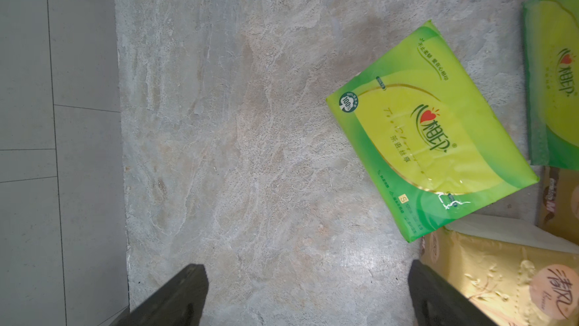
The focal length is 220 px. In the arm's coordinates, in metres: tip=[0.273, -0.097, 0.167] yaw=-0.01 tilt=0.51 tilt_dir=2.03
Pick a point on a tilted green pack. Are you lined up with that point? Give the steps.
Tilted green pack: pixel (429, 133)
Where the gripper would land: (344, 191)
Offset right in the image ≈ 0.067 m
Offset up in the image ≈ 0.058 m
Image right, in the arm's axes = (cos(yaw), sin(yaw)) = (cos(-0.01), sin(-0.01)) = (1.000, -0.010)
Image up, in the arm's axes = (-sin(yaw), cos(yaw)) = (0.010, 1.000)
Move = offset right · image right + offset up · image up = 0.067 · (1.000, -0.010) + 0.058 · (0.010, 1.000) = (0.068, 0.057) m
New position = tip + move = (0.273, -0.097) + (0.068, 0.057) = (0.341, -0.040) m
Length of the move = √(0.068² + 0.057²) = 0.089 m
Lined up (within 0.02 m)? 0.089 ≥ 0.02, so no
